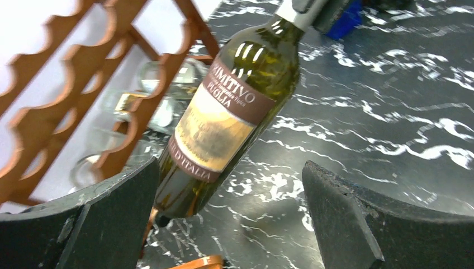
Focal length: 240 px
- lateral move to align with the wine bottle @ column 246, row 89: Right by 13 millimeters.
- the brown wooden wine rack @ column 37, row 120 L/R of the gripper: Left.
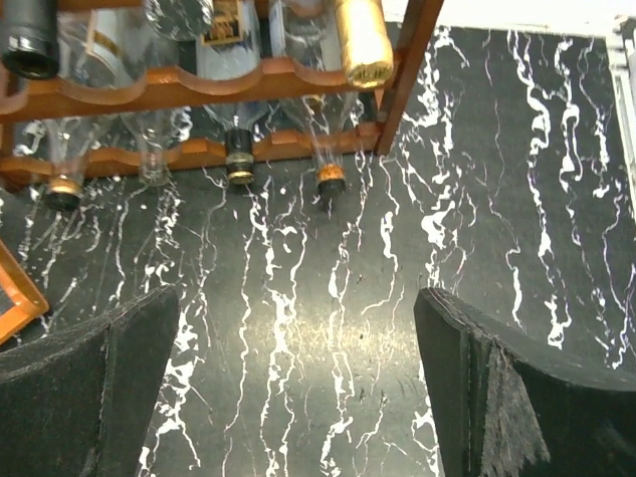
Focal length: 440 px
- lateral move to align with the wine bottle @ column 173, row 27: Left by 67 millimeters.
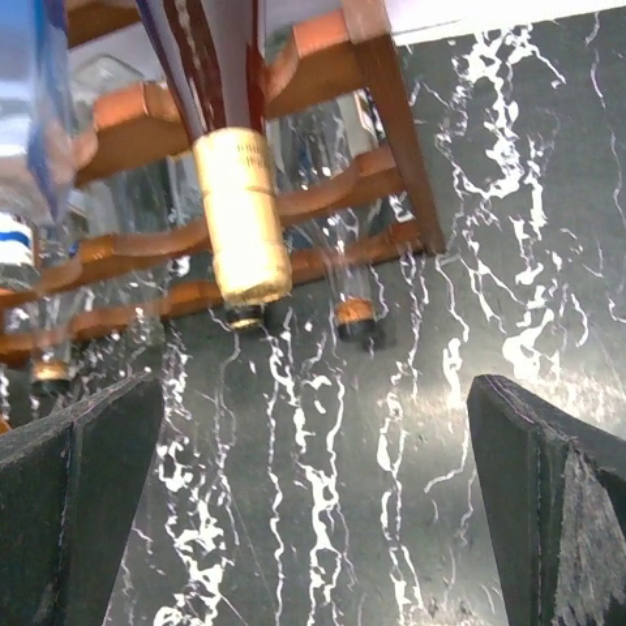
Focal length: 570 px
- lateral move to align with the wine rack @ column 338, row 58: Right by 7 millimeters.
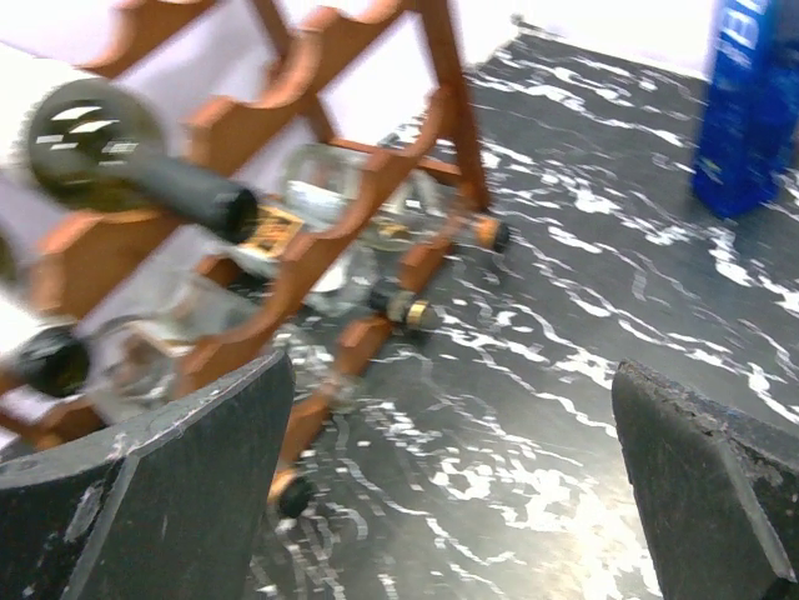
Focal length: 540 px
- lateral move to align with the wine rack @ column 234, row 125: Left by 122 millimeters.
